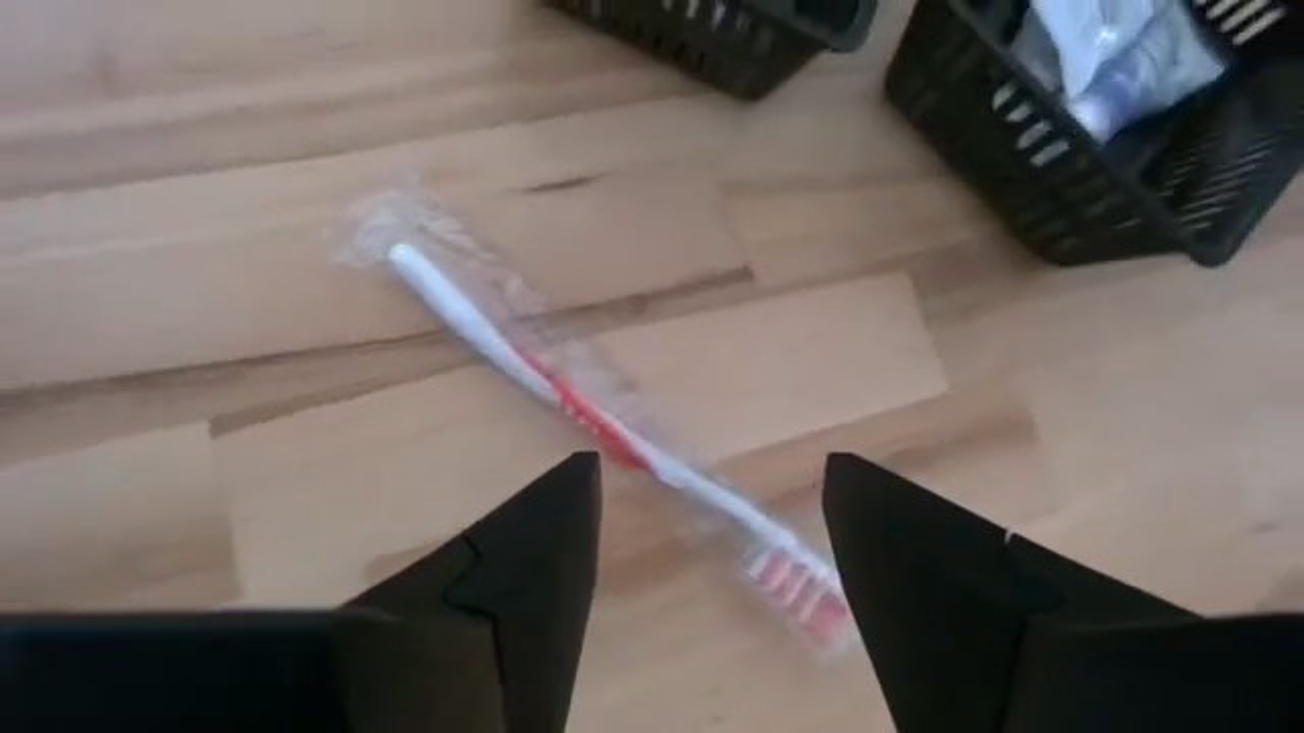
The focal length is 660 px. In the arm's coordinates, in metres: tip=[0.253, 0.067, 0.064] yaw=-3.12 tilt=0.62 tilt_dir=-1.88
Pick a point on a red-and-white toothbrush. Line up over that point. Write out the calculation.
Red-and-white toothbrush: pixel (593, 416)
Going straight down, the gripper lands at: (633, 504)
Gap right in the image ≈ -0.011 m
Gap up in the image ≈ 0.024 m
Image right, in the arm's axes = (cos(yaw), sin(yaw)) = (cos(-3.12), sin(-3.12)) = (-1.000, -0.022)
Image up, in the arm's axes = (-sin(yaw), cos(yaw)) = (0.022, -1.000)
Move = gap right × image right + gap up × image up = -0.011 × (-1.000, -0.022) + 0.024 × (0.022, -1.000) = (0.012, -0.024) m
New position = tip + move = (0.253, 0.067) + (0.012, -0.024) = (0.265, 0.043) m
Distance to move = √(0.012² + (-0.024)²) = 0.027 m
Lined up before moving (within 0.02 m)? 0.027 ≥ 0.02, so no
